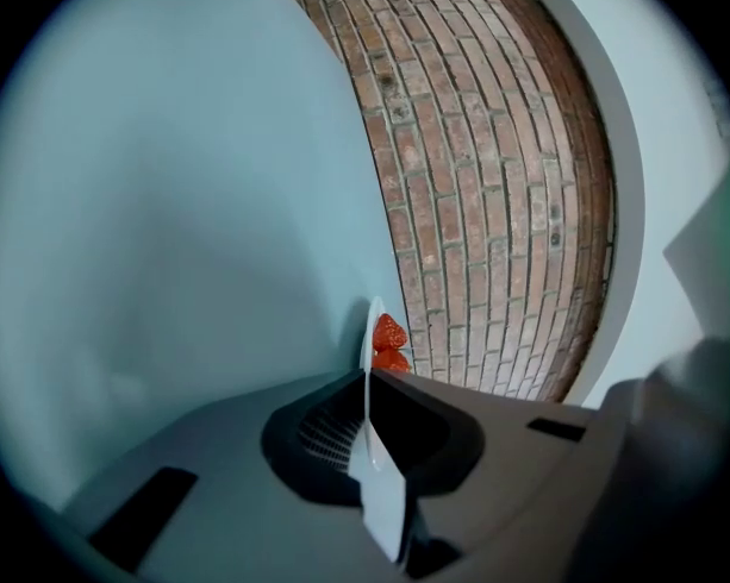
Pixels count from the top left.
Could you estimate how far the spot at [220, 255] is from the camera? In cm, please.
Approx. 5.8 centimetres.
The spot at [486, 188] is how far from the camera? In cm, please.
Approx. 32.7 centimetres.
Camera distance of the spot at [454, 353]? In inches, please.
Approx. 20.7 inches.
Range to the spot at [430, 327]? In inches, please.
Approx. 19.9 inches.
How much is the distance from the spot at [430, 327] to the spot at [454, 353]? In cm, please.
Approx. 13.4 centimetres.
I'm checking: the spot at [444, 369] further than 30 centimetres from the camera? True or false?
True.
